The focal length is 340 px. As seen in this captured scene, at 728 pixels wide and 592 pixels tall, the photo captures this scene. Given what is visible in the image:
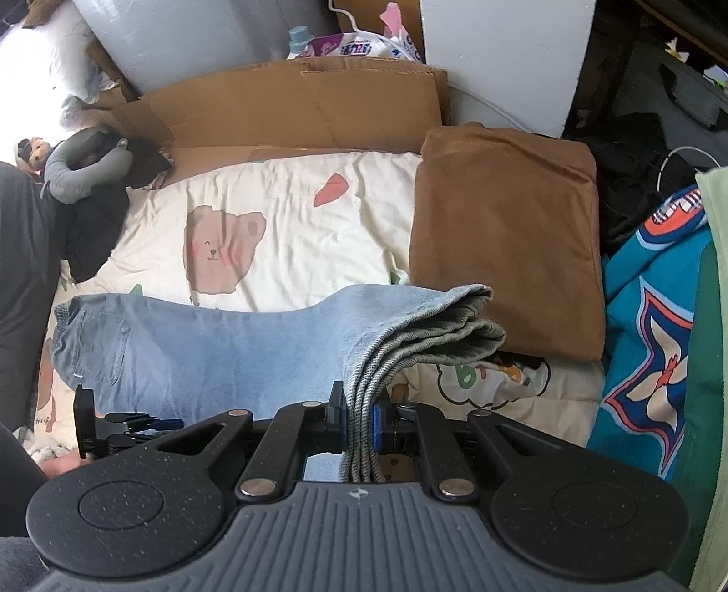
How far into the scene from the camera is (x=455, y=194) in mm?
415

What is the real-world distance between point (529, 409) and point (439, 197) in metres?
0.312

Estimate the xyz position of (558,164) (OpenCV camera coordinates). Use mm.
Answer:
(288, -214, 407)

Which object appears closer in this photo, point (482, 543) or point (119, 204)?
point (482, 543)

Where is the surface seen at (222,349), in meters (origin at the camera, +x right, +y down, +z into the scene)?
(-0.238, 0.069, 0.530)

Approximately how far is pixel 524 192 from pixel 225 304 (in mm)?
513

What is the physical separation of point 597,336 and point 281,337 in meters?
0.452

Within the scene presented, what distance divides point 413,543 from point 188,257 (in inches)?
27.52

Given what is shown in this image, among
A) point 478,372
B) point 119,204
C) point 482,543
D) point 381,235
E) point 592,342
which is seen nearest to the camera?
point 482,543

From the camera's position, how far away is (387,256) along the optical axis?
20.62 inches

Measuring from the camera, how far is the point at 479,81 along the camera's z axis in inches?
16.74

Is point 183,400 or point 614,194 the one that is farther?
point 183,400

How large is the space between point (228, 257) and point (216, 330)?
5.73 inches

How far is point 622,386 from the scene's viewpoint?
31.4 centimetres

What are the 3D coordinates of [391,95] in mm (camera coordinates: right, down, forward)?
(45, -347, 472)

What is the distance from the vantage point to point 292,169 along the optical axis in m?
0.649

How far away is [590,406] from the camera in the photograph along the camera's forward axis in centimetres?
38.5

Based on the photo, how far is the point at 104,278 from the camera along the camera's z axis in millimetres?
656

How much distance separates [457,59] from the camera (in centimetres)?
39.9

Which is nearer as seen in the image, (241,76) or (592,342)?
(592,342)

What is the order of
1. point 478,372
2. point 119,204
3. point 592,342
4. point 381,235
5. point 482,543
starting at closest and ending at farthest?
point 482,543 < point 592,342 < point 478,372 < point 381,235 < point 119,204

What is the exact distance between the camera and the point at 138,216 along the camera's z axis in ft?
2.272

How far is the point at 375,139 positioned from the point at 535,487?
645 millimetres
